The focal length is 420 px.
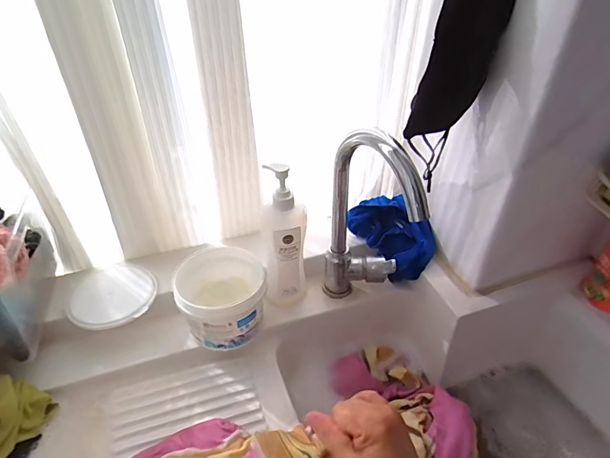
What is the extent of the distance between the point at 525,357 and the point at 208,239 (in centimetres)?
59.6

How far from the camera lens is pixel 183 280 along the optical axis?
65.1 cm

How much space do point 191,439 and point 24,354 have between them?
244 millimetres

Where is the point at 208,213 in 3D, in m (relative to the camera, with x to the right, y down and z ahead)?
(-0.162, -0.025, 0.716)

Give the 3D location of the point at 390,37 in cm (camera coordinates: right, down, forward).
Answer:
(12.4, -27.9, 61.8)

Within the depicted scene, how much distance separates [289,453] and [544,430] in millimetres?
435

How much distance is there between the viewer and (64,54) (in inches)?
18.54

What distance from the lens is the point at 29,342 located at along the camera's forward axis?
545 millimetres

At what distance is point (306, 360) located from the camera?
2.275ft

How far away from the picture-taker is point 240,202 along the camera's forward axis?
2.354 feet

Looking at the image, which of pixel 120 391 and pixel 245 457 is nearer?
pixel 245 457

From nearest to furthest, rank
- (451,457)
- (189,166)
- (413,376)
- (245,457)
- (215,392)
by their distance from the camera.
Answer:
(245,457) → (451,457) → (215,392) → (189,166) → (413,376)

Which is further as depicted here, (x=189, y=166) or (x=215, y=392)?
(x=189, y=166)

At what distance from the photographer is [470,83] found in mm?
508

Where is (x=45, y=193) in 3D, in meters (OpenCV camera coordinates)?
(-0.365, -0.049, 0.597)

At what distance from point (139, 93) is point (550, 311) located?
0.702 meters

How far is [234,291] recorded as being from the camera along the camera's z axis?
0.667 m

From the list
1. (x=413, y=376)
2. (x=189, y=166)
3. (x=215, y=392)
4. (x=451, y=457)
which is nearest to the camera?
(x=451, y=457)

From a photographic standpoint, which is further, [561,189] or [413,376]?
[413,376]

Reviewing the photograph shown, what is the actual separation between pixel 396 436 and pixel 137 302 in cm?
42.2

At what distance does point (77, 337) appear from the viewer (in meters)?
0.630

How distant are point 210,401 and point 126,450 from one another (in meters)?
0.111

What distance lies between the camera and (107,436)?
53.2 cm
